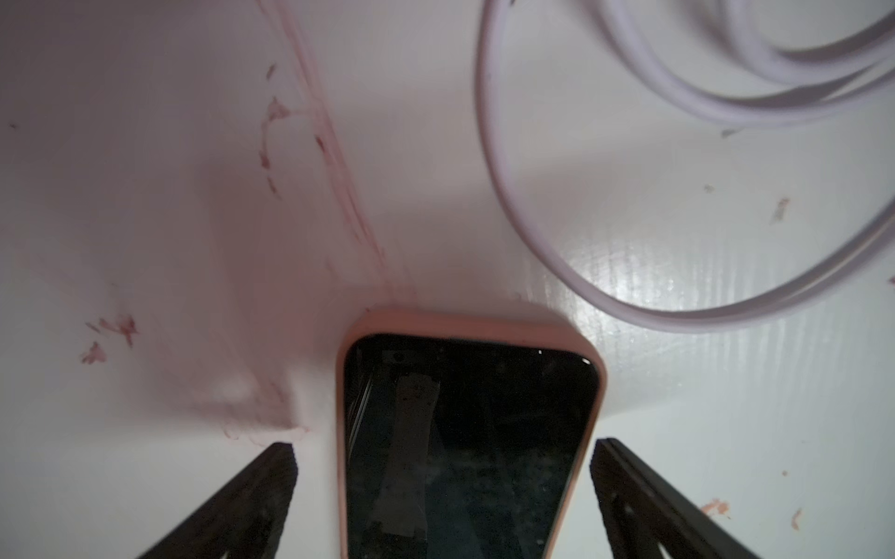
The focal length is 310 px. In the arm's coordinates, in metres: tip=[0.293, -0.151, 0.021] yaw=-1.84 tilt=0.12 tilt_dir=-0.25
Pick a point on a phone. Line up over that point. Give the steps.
Phone: at (467, 435)
Going straight down, the gripper lands at: (444, 450)
Gap right in the image ~ 0.007 m
Gap up in the image ~ 0.006 m
Image right, in the arm's axes = (cos(yaw), sin(yaw)) = (cos(-1.84), sin(-1.84)) = (-0.266, -0.964)
Image up, in the arm's axes = (-sin(yaw), cos(yaw)) = (0.964, -0.266)
Move = gap right * image right + gap up * image up = 0.007 * (-0.266, -0.964) + 0.006 * (0.964, -0.266) = (0.004, -0.008) m
New position = tip + move = (0.293, -0.151) + (0.004, -0.008) = (0.297, -0.159) m
Length of the move = sqrt(0.004**2 + (-0.008)**2) = 0.009 m
Lined up before moving (within 0.02 m)? 0.009 < 0.02, so yes
